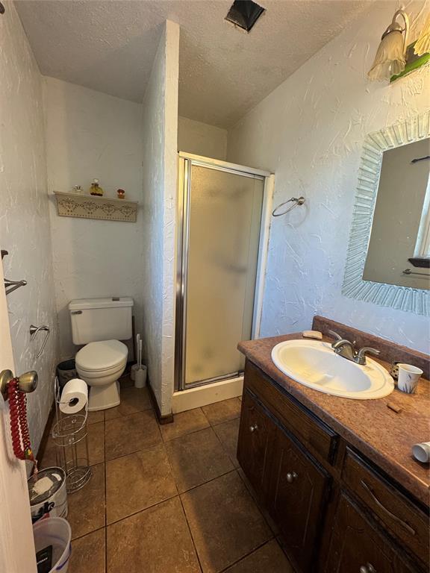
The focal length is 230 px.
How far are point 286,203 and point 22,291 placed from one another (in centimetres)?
162

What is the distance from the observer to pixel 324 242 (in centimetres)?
129

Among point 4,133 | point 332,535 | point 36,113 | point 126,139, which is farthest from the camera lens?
point 126,139

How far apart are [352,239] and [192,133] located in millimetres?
1758

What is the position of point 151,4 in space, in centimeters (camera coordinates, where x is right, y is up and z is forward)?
(-31, 137, 110)

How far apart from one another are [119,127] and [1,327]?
2.07m

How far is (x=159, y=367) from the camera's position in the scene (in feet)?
5.31

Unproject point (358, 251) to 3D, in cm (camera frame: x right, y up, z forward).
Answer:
(71, 17, 112)

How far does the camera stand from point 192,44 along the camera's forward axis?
131cm

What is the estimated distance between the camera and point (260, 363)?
0.94m

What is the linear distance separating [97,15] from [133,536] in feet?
8.28

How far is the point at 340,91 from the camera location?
1.18 m

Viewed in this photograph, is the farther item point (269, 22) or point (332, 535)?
point (269, 22)

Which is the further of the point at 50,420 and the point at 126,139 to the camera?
the point at 126,139

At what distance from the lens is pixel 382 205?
1.01m

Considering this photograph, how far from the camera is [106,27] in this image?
122 cm

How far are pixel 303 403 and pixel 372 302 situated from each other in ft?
2.07

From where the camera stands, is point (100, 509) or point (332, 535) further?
point (100, 509)

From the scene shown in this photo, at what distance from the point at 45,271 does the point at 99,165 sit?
1.00 meters

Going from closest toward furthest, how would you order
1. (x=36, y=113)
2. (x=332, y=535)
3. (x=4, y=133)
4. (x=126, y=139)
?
(x=332, y=535)
(x=4, y=133)
(x=36, y=113)
(x=126, y=139)

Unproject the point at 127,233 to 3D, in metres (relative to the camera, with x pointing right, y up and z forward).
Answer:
(-0.81, 0.49, 2.08)

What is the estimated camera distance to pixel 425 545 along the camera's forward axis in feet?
1.55

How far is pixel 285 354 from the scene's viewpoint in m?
1.06
